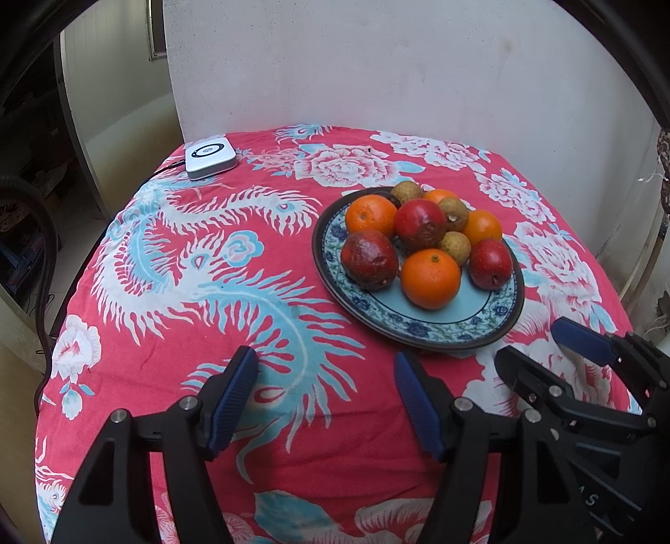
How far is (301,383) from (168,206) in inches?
8.28

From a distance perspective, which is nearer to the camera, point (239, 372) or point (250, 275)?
point (239, 372)

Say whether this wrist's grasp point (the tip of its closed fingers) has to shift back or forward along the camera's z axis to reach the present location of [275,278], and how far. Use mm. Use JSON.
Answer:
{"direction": "forward", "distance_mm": 24}

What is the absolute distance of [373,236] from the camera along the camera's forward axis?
132mm

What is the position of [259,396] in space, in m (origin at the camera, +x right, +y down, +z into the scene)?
(-0.030, 0.052, 0.110)

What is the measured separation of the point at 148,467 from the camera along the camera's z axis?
56 mm

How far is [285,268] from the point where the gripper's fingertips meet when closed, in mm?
59

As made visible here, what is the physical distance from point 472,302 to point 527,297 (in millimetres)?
56

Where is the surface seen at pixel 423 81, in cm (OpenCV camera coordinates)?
(14.8, -30.3, 26.7)

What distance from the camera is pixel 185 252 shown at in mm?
170

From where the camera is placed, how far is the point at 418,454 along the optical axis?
0.092 metres

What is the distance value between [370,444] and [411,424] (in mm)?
21

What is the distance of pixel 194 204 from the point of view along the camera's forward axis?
0.668ft

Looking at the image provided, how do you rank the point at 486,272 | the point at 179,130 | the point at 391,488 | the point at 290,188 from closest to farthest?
the point at 391,488 → the point at 486,272 → the point at 290,188 → the point at 179,130

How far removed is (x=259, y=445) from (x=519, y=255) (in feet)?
0.765

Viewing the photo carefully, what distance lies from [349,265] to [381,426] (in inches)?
3.19

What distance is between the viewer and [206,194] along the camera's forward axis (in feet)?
0.715

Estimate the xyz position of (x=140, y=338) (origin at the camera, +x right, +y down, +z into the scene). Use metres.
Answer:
(-0.112, 0.032, 0.125)

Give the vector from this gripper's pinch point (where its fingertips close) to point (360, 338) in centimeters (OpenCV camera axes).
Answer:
(1.9, -0.8, 0.0)

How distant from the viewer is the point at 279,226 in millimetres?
185

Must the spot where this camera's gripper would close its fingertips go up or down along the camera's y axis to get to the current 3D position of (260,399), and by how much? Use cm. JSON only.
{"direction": "down", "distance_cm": 1.8}

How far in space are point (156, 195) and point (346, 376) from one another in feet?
0.868

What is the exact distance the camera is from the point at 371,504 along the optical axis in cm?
7.9

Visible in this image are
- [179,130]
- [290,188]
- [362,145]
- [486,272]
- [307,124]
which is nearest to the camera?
[486,272]

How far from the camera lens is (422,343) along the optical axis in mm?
113

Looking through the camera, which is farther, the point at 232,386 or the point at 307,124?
the point at 307,124

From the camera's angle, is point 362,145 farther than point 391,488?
Yes
